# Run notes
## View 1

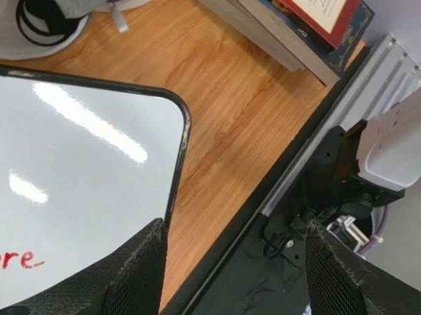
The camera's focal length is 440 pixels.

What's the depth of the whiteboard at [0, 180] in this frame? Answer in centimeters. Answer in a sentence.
The camera sees the whiteboard at [0, 180] at a depth of 28.3 centimetres.
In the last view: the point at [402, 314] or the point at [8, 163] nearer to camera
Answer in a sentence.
Of the point at [402, 314] and the point at [8, 163], nearest the camera position is the point at [402, 314].
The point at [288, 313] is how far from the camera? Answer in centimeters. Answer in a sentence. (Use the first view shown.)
The camera sees the point at [288, 313] at a depth of 51.2 centimetres.
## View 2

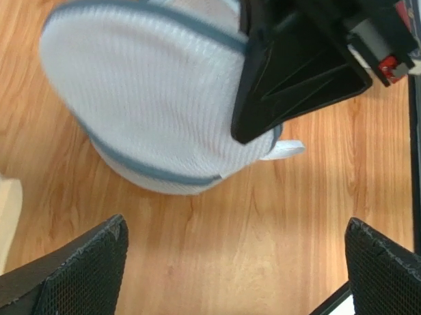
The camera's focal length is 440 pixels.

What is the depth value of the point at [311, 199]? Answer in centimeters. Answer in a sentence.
The camera sees the point at [311, 199] at a depth of 47.3 centimetres.
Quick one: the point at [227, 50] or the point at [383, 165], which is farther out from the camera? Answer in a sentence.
Comparing the point at [227, 50] and the point at [383, 165], the more distant object is the point at [383, 165].
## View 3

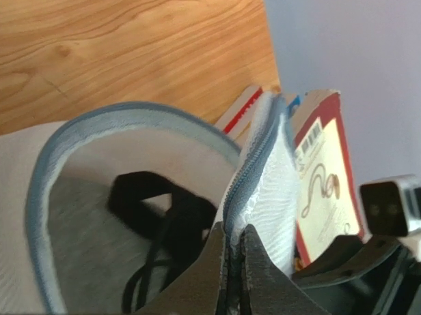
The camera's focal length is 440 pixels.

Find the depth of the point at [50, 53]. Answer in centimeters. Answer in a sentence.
Seen from the camera, the point at [50, 53] lies at a depth of 29.8 centimetres.
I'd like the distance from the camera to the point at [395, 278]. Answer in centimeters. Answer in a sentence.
Relative to the camera, the point at [395, 278] sits at a depth of 25.9 centimetres.
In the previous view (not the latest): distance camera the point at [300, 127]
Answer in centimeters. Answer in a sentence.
The camera is separated from the point at [300, 127] by 50.2 centimetres.
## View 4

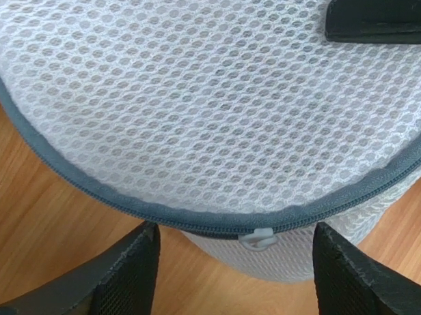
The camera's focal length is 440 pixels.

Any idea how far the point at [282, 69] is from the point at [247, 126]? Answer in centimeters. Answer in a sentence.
A straight line from the point at [282, 69] to the point at [247, 126] would be 2.3 centimetres long.
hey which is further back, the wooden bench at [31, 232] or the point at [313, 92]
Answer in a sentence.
Comparing how far the wooden bench at [31, 232] and the point at [313, 92] are from the camera, the farther is the wooden bench at [31, 232].
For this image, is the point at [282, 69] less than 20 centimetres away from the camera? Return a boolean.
true
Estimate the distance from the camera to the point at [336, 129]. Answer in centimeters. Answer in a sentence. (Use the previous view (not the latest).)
The z-distance from the camera to the point at [336, 129] is 43.6 centimetres.
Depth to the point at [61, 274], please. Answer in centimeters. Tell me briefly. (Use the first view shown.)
The depth of the point at [61, 274] is 32.5 centimetres.
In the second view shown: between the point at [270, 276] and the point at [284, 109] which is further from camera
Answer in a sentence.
As for the point at [270, 276] and the point at [284, 109], the farther away is the point at [270, 276].
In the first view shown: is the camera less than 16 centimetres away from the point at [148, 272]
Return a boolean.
true
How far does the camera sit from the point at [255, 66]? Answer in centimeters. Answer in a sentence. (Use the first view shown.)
The image puts the point at [255, 66] at a depth of 58.1 centimetres.
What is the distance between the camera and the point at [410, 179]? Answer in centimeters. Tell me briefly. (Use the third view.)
The point at [410, 179] sits 30.6 centimetres from the camera.
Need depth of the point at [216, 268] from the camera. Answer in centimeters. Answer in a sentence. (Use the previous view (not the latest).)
The camera sees the point at [216, 268] at a depth of 10.0 centimetres.
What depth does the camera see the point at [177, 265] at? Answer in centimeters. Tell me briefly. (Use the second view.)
The point at [177, 265] sits 42.7 centimetres from the camera.
